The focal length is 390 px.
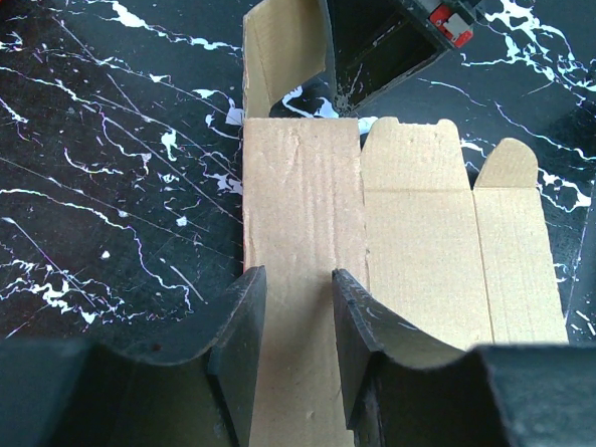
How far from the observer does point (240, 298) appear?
0.110 meters

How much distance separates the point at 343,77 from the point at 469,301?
0.159 metres

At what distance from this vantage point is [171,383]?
5.2 cm

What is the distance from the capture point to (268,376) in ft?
0.470

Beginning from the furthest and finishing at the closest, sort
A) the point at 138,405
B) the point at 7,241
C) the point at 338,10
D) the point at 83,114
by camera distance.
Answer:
the point at 83,114, the point at 7,241, the point at 338,10, the point at 138,405

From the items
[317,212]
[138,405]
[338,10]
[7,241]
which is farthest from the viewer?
[7,241]

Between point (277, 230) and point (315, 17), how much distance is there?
0.122 m

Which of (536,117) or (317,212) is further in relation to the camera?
(536,117)

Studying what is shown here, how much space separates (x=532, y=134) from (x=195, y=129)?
0.799 ft

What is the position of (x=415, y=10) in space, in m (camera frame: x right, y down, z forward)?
(0.049, -0.089, 0.162)

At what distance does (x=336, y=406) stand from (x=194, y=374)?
94 millimetres

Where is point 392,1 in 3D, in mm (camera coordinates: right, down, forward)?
(40, -94, 165)

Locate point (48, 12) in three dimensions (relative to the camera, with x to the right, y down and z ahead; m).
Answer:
(-0.171, -0.145, 0.271)

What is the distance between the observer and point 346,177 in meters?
0.162

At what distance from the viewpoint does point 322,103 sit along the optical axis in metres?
0.275

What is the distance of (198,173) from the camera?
254 millimetres

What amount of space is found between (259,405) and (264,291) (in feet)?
0.134

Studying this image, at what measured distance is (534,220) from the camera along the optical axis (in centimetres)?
26.7

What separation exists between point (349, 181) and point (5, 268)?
207mm

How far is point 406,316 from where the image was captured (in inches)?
9.50

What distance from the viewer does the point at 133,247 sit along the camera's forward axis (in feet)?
0.781

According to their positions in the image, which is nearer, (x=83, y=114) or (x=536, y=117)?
(x=83, y=114)

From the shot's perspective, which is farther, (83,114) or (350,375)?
(83,114)
